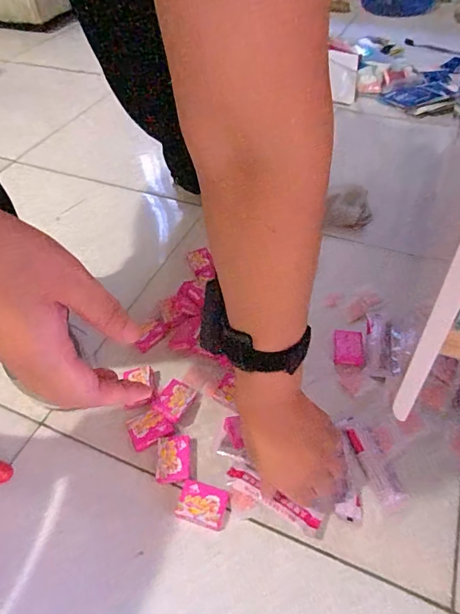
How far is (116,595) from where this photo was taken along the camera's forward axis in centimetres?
43.7

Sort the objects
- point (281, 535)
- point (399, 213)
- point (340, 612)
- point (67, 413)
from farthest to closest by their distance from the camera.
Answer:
point (399, 213) > point (67, 413) > point (281, 535) > point (340, 612)

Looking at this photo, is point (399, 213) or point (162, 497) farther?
point (399, 213)

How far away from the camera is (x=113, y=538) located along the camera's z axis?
0.47m

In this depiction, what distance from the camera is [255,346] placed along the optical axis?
0.33 meters

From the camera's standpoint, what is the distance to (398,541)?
0.45 meters

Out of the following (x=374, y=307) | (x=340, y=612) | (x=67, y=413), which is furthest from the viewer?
(x=374, y=307)

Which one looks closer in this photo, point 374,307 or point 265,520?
point 265,520

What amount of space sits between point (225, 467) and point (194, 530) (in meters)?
0.08

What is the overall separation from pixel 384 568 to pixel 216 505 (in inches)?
7.20

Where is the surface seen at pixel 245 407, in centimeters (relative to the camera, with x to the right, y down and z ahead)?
(1.4, 9.3, 39.0)

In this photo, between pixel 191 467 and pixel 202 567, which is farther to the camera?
pixel 191 467

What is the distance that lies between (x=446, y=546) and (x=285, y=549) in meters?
0.17

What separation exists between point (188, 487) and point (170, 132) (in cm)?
51.4

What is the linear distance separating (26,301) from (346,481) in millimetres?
400

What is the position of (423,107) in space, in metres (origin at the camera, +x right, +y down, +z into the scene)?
(0.547, -0.566, 1.198)

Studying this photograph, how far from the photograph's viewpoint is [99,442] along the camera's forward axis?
0.53 metres

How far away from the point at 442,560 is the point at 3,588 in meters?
0.46

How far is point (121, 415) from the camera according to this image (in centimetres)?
54.7

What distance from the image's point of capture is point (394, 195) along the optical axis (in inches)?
54.03

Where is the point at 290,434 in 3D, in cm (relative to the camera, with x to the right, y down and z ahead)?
(5.5, 11.6, 38.6)

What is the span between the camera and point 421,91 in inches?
47.93

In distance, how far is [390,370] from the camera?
57.2 cm
